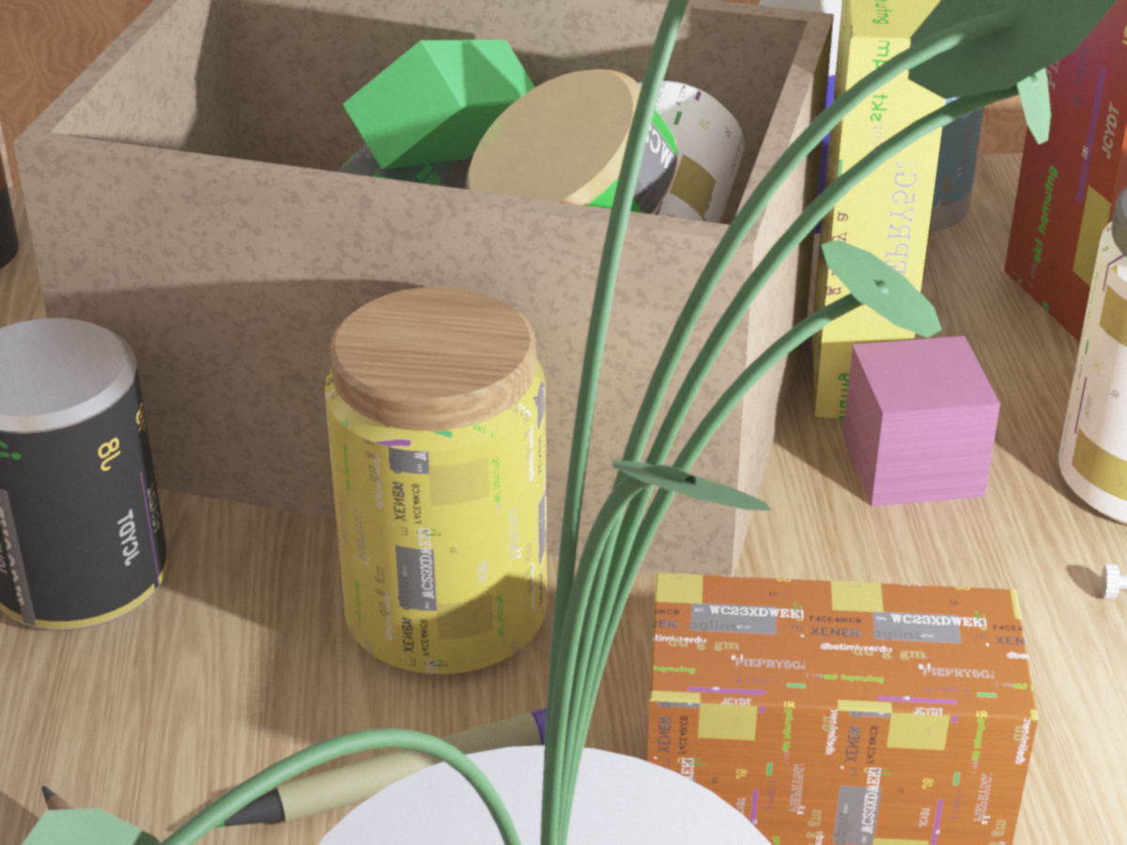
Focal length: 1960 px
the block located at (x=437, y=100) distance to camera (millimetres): 834
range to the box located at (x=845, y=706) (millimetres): 658
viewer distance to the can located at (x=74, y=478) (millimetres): 755
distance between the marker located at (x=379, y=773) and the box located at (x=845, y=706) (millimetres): 179
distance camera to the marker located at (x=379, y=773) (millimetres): 724
